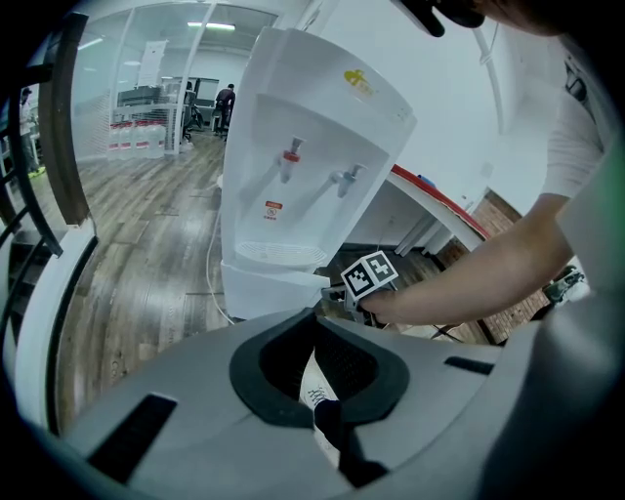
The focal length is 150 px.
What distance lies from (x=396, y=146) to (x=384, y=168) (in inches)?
1.90

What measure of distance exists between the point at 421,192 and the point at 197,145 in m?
3.539

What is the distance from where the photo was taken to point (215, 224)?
92.7 centimetres

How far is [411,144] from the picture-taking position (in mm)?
695

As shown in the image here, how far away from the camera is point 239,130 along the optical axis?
0.155m

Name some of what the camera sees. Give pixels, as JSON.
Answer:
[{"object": "white water dispenser", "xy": [304, 167]}]

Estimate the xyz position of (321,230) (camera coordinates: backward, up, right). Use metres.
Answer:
(-0.375, 0.040, 0.022)

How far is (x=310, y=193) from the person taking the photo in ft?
0.945

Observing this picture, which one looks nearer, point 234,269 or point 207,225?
point 234,269

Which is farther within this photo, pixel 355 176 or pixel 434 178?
pixel 434 178

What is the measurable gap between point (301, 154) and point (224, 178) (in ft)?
0.427

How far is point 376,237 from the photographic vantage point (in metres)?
1.318

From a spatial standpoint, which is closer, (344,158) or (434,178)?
(344,158)

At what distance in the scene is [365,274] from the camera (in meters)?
0.265

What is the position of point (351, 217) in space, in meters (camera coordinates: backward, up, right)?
(-0.332, 0.068, 0.088)

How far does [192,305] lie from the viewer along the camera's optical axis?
0.533 meters

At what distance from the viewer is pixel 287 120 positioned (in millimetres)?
166

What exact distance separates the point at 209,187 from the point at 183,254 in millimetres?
884
